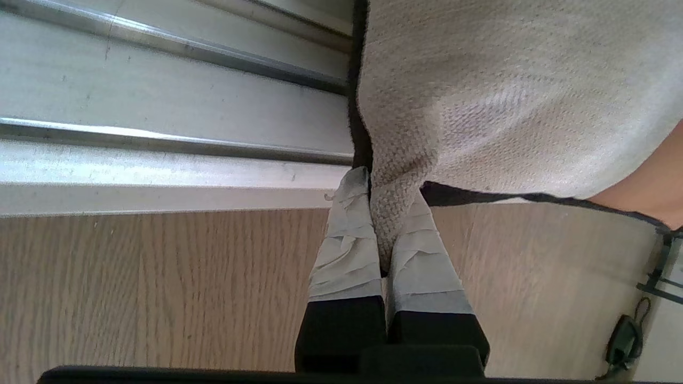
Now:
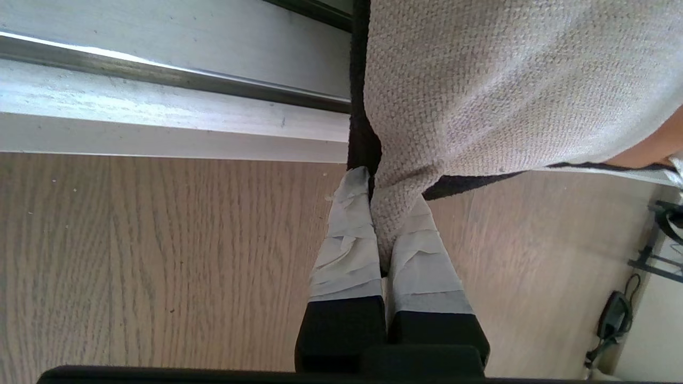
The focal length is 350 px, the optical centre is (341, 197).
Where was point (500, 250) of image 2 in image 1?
[501, 276]
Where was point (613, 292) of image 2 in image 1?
[622, 316]
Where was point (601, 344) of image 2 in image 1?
[611, 369]
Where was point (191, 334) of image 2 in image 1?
[205, 358]
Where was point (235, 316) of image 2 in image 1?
[245, 341]
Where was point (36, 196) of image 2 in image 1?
[80, 237]
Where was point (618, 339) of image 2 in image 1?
[628, 365]
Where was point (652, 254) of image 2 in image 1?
[661, 277]
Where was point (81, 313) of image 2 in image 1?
[111, 339]
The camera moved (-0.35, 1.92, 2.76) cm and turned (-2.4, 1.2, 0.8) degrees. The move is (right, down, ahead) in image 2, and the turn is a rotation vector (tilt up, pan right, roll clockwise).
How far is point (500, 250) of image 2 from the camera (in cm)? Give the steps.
Same point in image 1: (501, 276)
Lens distortion: small
Corrected for the turn = (501, 276) rotated by (2.4, -1.2, -0.8) degrees = (492, 258)
Disparity in x = 492 - 500 = -8 px, too small to triangulate
Depth ~ 62.1 cm
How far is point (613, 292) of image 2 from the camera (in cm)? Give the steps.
Same point in image 1: (622, 316)
Lens distortion: small
Corrected for the turn = (622, 316) rotated by (2.4, -1.2, -0.8) degrees = (608, 294)
Disparity in x = 608 - 613 = -5 px, too small to triangulate
Depth ~ 158.8 cm
